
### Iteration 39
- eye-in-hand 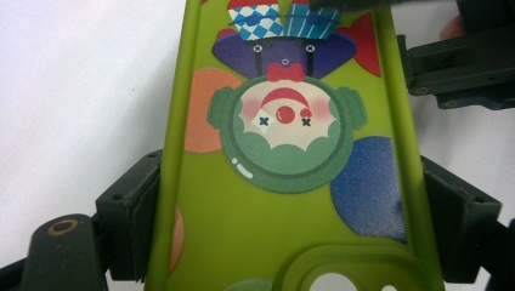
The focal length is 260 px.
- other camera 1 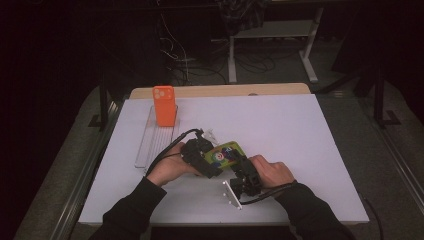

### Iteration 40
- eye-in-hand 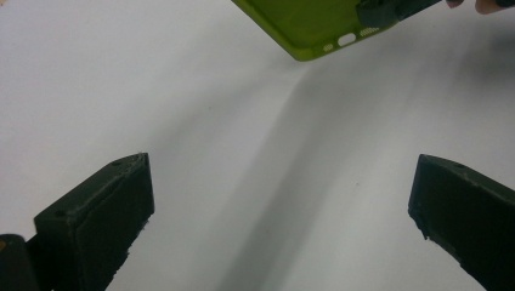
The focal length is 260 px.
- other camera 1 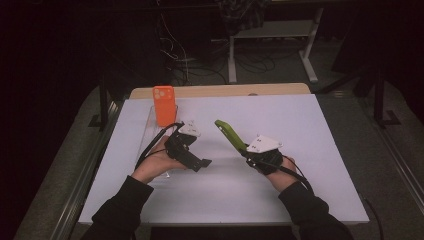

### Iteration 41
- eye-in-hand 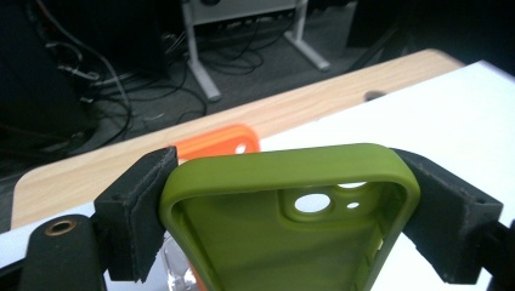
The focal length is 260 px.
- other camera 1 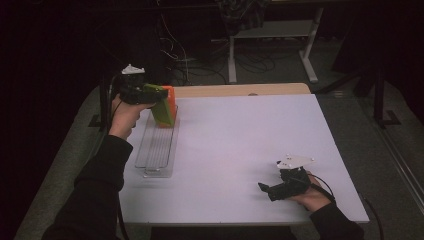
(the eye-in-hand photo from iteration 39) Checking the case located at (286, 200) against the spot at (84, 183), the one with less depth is the case located at (286, 200).
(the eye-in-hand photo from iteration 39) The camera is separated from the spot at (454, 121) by 18 centimeters.
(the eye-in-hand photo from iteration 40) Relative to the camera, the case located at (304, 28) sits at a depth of 15 centimeters.
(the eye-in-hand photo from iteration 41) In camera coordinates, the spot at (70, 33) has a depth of 132 centimeters.
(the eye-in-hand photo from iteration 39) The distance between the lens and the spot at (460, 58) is 11 centimeters.
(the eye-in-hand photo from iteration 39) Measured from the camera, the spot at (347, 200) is 7 centimeters away.
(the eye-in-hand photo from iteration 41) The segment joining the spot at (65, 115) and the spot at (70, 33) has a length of 49 centimeters.
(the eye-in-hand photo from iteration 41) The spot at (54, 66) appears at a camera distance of 100 centimeters.
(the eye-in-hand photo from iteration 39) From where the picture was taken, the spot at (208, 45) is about 9 centimeters away.
